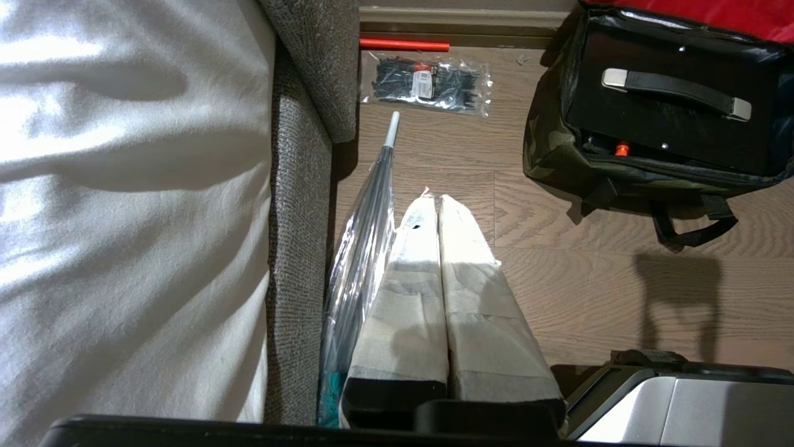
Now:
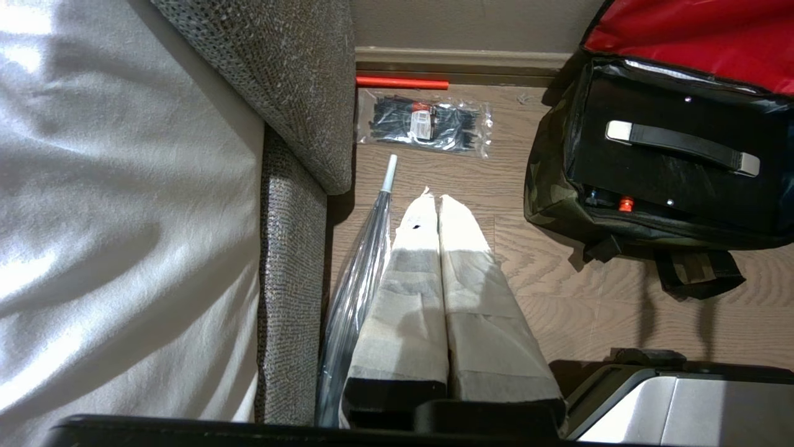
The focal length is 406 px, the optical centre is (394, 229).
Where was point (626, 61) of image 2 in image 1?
[622, 11]
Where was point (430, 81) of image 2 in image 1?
[432, 43]
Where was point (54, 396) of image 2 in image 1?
[98, 184]
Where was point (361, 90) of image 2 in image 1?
[364, 52]
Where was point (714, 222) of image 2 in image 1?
[707, 164]
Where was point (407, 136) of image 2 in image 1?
[409, 96]
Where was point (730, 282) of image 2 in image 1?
[724, 225]
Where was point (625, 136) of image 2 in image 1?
[621, 83]
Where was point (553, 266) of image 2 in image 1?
[551, 220]
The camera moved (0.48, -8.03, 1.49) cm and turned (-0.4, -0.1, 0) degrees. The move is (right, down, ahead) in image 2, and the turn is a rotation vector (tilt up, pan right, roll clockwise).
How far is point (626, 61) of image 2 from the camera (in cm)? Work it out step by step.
In image 1: (622, 11)
Lens distortion: small
Without the rotation = (622, 11) rotated by (0.4, 0.1, 0) degrees = (624, 7)
Disparity in y = 7 − 61 = -54 px
Pixels from centre = 7 − 229 = -222 px
Depth = (focal length × move down − pixels from centre × move ahead) / disparity = (406 × (-8.03) − (-222) × 1.49) / (-54) = (-3260.18 − (-330.78)) / (-54) = -2929.4 / (-54) = 54.2 cm
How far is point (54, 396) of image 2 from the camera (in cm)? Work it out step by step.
In image 1: (98, 184)
Lens distortion: small
Without the rotation = (98, 184) rotated by (0.4, 0.1, 0) degrees = (99, 181)
Disparity in y = 181 − 396 = -215 px
Pixels from centre = 181 − 229 = -48 px
Depth = (focal length × move down − pixels from centre × move ahead) / disparity = (406 × (-8.03) − (-48) × 1.49) / (-215) = (-3260.18 − (-71.52)) / (-215) = -3188.66 / (-215) = 14.8 cm
